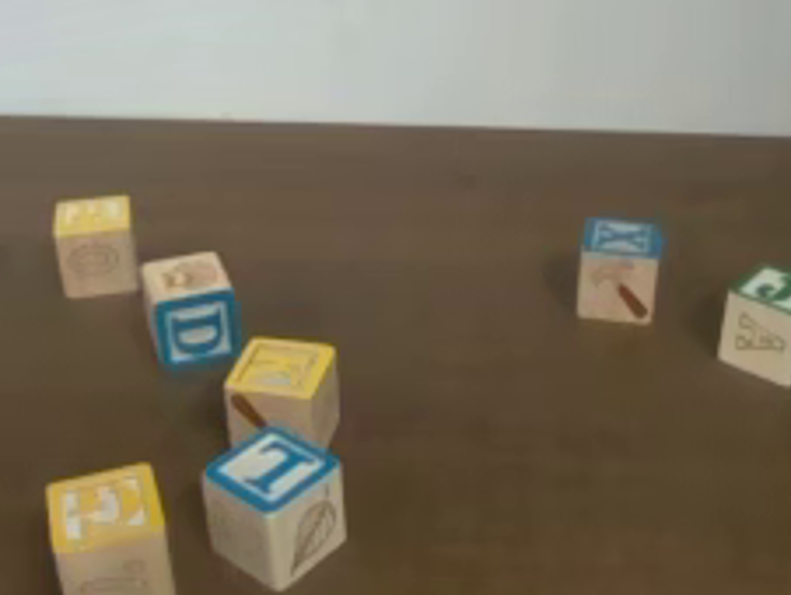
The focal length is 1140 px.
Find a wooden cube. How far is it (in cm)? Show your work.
Position in the image: (106, 519)
Endpoints: (57, 557), (167, 535)
Size in the image = √((167 - 57)² + (557 - 535)²) = 112 px
Real size ≈ 3.0 cm
Distance from the camera = focal length · real size / size in the image = 1140 · 3.0 / 112 = 30.5 cm
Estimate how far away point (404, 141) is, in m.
0.628
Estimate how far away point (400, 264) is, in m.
0.509
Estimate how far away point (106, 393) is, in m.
0.423
